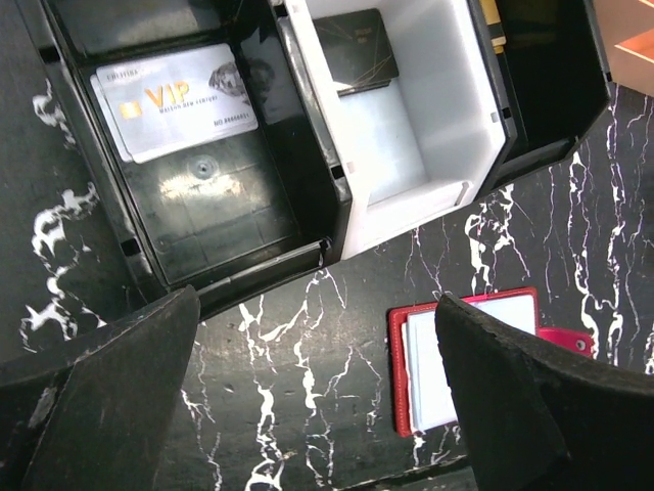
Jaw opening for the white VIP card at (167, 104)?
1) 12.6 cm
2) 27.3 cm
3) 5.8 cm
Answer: 3) 5.8 cm
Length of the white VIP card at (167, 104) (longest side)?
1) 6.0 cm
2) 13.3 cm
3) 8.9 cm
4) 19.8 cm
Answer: 3) 8.9 cm
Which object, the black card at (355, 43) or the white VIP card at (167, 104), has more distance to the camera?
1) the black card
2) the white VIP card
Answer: 1) the black card
